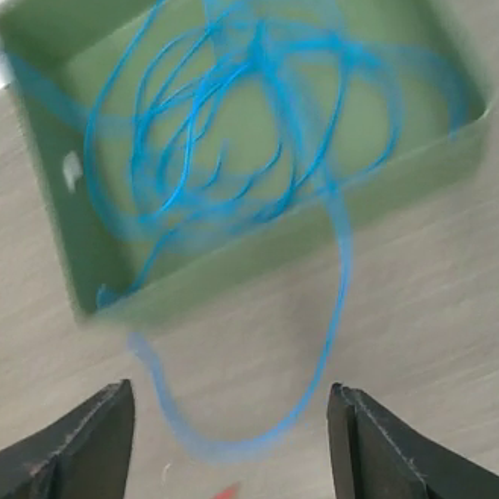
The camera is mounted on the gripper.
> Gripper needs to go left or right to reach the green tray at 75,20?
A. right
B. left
B.
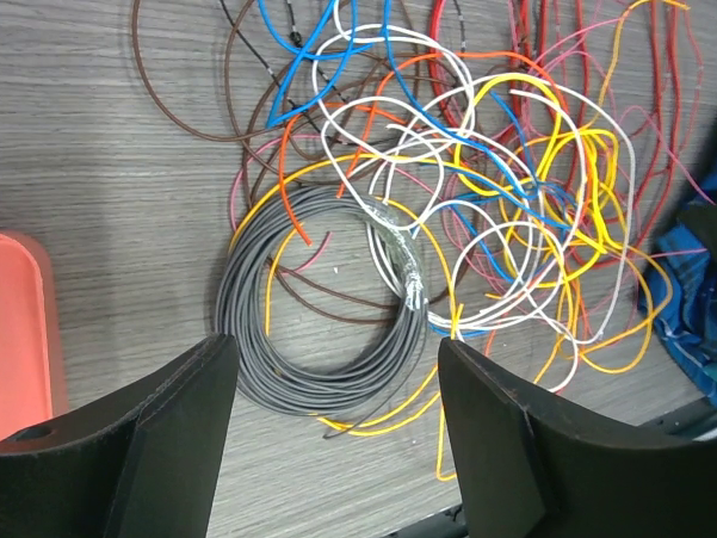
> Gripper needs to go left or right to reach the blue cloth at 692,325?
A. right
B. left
A.
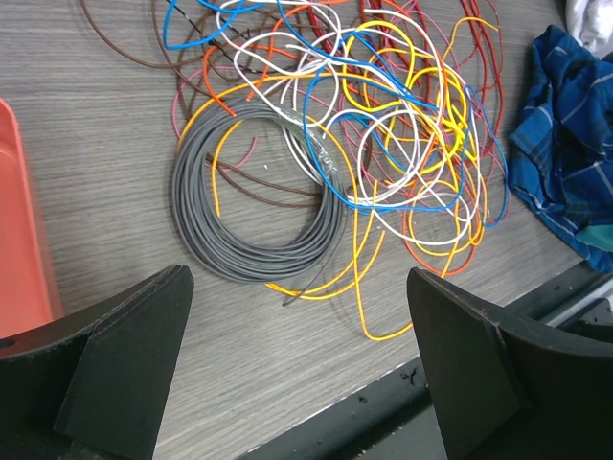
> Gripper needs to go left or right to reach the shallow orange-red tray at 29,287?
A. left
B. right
A.
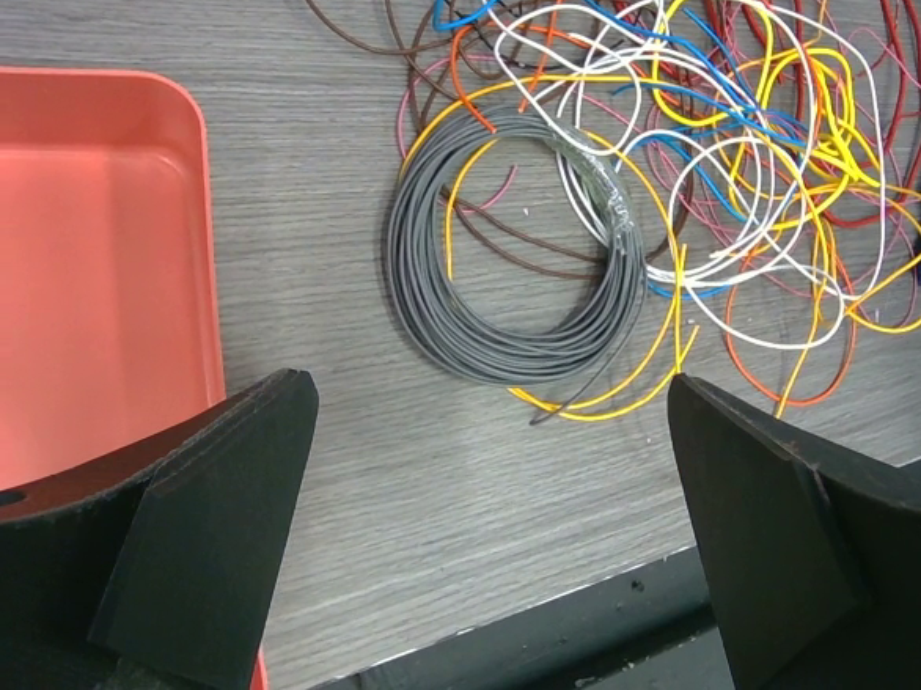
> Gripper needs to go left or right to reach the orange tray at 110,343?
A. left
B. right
A.
